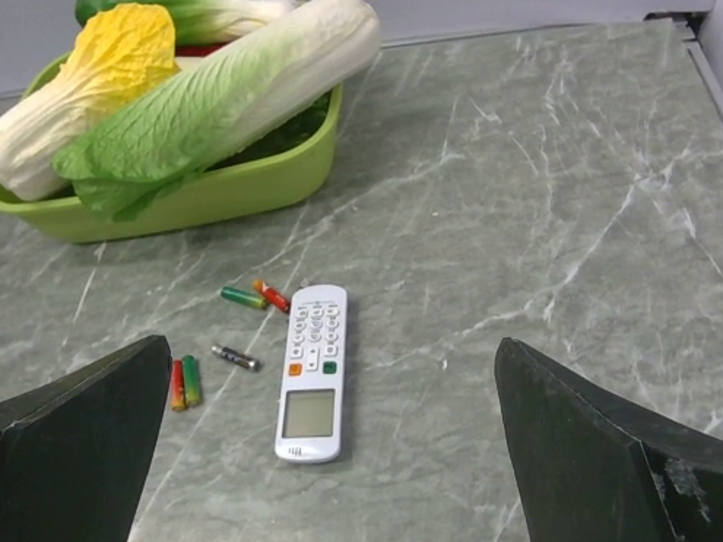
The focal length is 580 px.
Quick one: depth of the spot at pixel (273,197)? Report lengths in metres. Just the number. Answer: 0.54
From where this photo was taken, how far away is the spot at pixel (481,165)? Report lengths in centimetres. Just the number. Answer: 56
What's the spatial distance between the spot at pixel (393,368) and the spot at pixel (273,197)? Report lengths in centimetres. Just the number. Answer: 20
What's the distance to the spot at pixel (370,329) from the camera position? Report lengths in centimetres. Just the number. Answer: 46
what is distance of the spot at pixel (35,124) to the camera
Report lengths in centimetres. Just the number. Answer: 48
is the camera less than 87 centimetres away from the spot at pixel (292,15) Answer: yes
